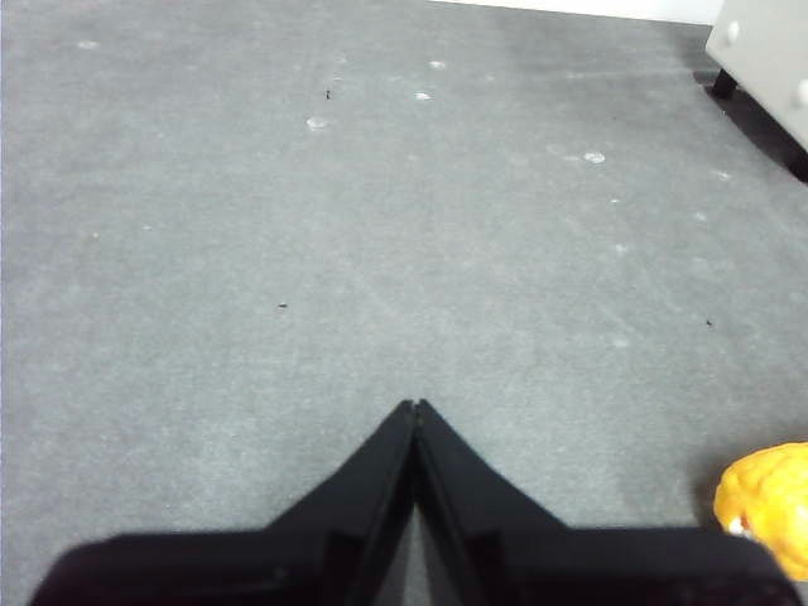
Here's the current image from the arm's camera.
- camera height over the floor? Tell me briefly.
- The camera is 20.2 cm above the floor.
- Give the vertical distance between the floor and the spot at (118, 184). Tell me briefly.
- Relative to the floor, the height of the spot at (118, 184) is 0.0 cm.
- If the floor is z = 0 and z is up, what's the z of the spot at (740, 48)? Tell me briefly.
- The spot at (740, 48) is 5.0 cm above the floor.
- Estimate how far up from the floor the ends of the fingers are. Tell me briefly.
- The tool tip's height over the floor is 9.6 cm.
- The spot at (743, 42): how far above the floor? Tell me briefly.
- The spot at (743, 42) is 5.5 cm above the floor.
